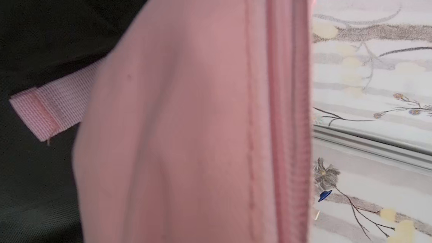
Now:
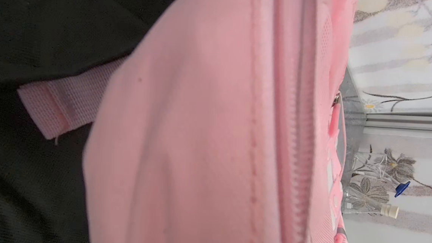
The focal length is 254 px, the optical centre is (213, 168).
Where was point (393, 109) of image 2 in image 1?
[330, 124]
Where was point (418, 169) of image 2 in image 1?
[340, 179]
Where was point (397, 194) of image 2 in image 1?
[320, 199]
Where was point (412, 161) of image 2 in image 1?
[338, 172]
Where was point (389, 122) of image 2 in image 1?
[325, 135]
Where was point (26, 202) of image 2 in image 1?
out of view
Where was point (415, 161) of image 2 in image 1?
[340, 173]
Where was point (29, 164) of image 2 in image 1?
out of view
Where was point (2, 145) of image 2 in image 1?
out of view
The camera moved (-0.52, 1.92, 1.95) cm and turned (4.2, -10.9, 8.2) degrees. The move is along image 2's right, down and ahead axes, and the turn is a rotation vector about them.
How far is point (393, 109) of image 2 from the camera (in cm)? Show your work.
Match in image 1: (330, 124)
Lens distortion: small
With the camera's turn undone = (330, 124) rotated by (-4.2, 10.9, -8.2) degrees = (385, 118)
Shift in y = 118 − 109 = 9 px, too small to triangulate
Depth by eye ≈ 68.3 cm
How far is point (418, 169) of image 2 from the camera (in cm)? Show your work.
Match in image 1: (340, 179)
Lens distortion: small
With the camera's turn undone = (340, 179) rotated by (-4.2, 10.9, -8.2) degrees = (410, 176)
Shift in x = 410 − 418 = -8 px, too small to triangulate
Depth by eye ≈ 65.6 cm
